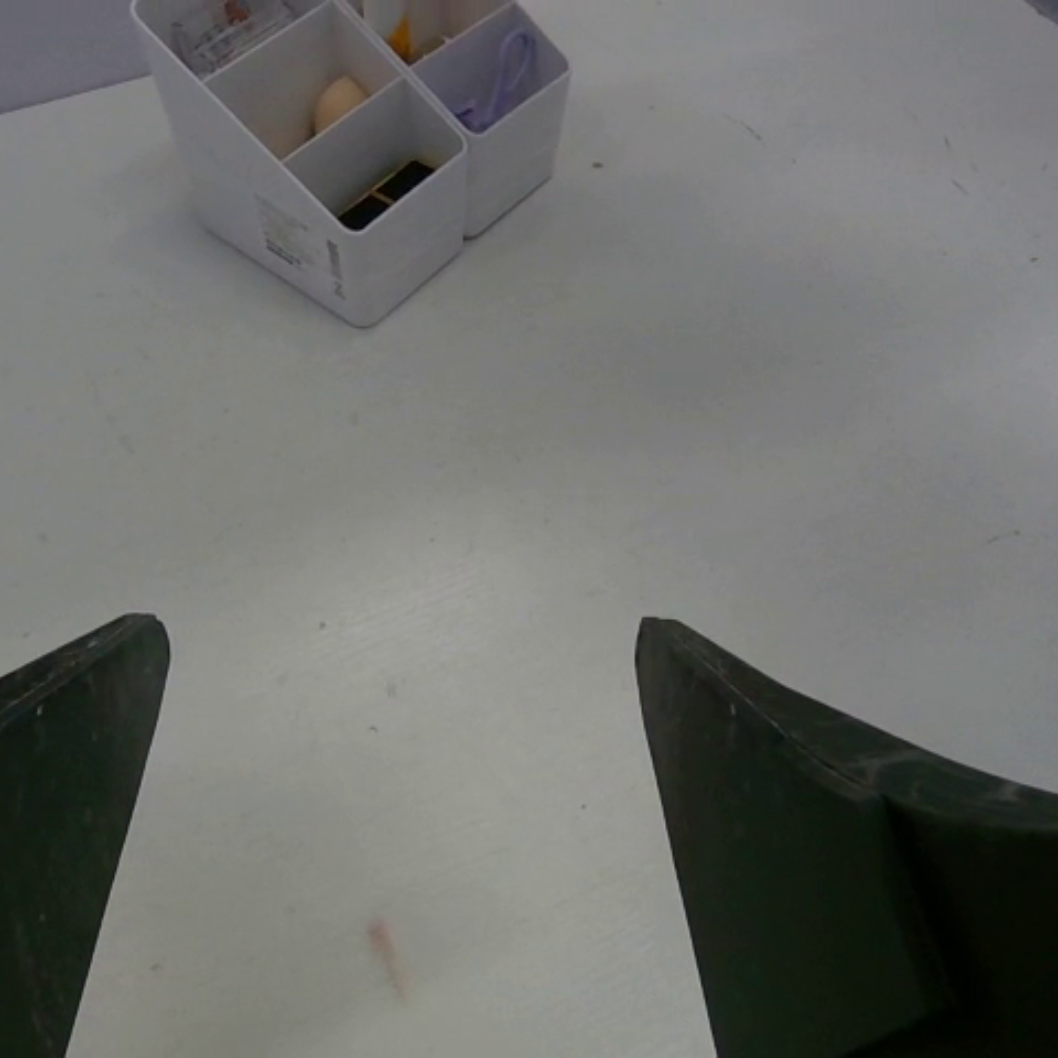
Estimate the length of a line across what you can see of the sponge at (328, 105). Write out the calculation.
Physical span ≈ 3.0 cm
Endpoints: (313, 118), (357, 84)
Apparent span = √((357 - 313)² + (118 - 84)²) = 56 px
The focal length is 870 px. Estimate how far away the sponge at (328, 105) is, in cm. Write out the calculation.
Depth = focal length × physical span / apparent span = 870 × 3.0 / 56 = 46.6 cm
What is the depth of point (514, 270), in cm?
51.3
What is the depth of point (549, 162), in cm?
53.4
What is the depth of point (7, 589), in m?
0.414
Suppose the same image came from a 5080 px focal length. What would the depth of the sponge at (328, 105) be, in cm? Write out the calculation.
Depth = focal length × physical span / apparent span = 5080 × 3.0 / 56 = 272.1 cm
